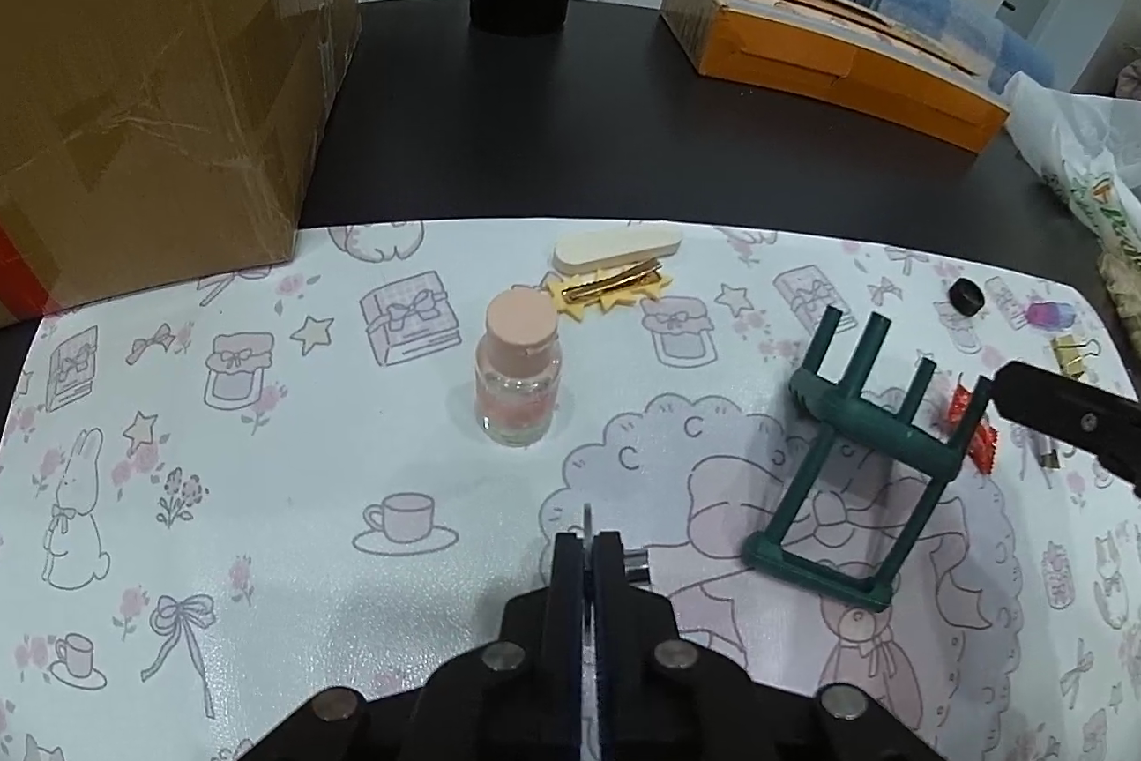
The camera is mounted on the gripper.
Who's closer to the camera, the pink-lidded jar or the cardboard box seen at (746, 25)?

the pink-lidded jar

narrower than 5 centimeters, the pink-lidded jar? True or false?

true

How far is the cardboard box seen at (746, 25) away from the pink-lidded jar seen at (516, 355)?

31.5 centimeters

